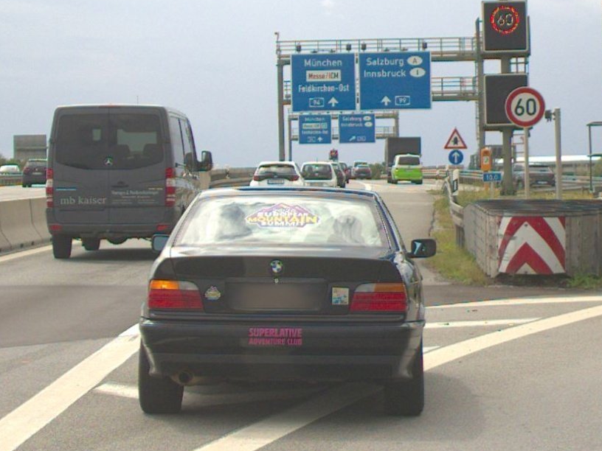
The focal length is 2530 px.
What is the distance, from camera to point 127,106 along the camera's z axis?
36494 millimetres

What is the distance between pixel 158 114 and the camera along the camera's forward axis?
119 feet

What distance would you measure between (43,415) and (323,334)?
6.42 feet

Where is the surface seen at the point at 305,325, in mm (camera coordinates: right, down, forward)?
(23, 549, 13936)

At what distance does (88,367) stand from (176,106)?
18.4 meters

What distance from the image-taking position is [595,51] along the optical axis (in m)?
46.0

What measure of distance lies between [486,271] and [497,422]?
16801 mm

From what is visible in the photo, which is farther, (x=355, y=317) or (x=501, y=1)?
(x=501, y=1)

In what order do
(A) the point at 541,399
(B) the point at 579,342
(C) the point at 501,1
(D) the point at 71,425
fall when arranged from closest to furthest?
(D) the point at 71,425 < (A) the point at 541,399 < (B) the point at 579,342 < (C) the point at 501,1

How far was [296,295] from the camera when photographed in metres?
14.0

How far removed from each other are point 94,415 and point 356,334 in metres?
1.93

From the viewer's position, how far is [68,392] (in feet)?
53.8

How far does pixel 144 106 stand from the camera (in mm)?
36478

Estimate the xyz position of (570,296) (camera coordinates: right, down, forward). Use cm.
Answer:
(295, 78, 2771)

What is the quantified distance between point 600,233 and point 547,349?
9616 mm

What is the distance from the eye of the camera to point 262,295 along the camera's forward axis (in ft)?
45.8

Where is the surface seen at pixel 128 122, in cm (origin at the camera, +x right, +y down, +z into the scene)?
(-250, -148, 3658)

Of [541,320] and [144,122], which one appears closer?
[541,320]

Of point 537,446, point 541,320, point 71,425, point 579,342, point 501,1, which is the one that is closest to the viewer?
point 537,446

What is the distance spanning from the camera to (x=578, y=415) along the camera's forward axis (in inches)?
600

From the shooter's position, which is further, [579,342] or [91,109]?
[91,109]

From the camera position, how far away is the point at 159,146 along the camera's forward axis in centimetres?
3651

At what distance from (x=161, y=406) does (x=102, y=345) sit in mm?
5440
